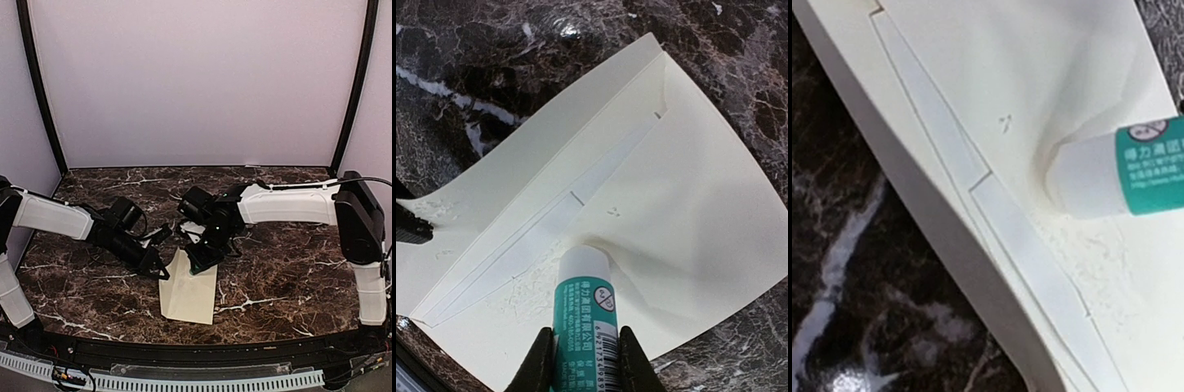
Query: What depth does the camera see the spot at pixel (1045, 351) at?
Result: 0.114 m
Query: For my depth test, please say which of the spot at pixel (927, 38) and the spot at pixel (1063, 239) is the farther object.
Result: the spot at pixel (1063, 239)
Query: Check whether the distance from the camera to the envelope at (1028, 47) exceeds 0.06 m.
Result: yes
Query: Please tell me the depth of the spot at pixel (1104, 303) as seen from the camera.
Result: 0.137 m
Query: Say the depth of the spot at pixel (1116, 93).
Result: 0.140 m
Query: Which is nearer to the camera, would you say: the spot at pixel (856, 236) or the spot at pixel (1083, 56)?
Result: the spot at pixel (856, 236)
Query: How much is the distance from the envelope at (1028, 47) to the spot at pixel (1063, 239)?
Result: 0.054 m
